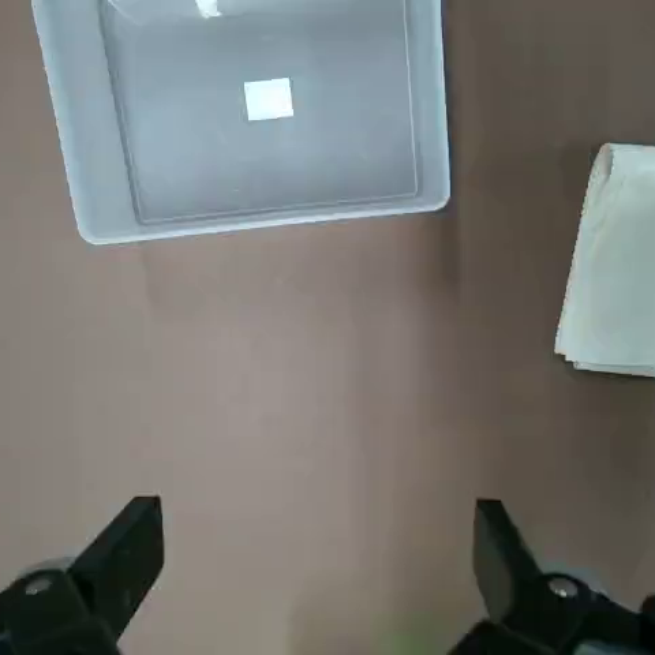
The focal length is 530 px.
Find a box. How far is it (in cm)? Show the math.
Position in the image: (254, 220)
Edge pixels: (56, 123), (446, 101)
Apparent span = sqrt((446 - 56)**2 + (123 - 101)**2) = 391 px
True span ~ 33.1 cm
Distance = focal length * true span / apparent span = 530 * 33.1 / 391 = 44.9 cm
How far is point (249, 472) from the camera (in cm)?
61.1
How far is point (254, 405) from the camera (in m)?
0.594
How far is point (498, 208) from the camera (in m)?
0.548
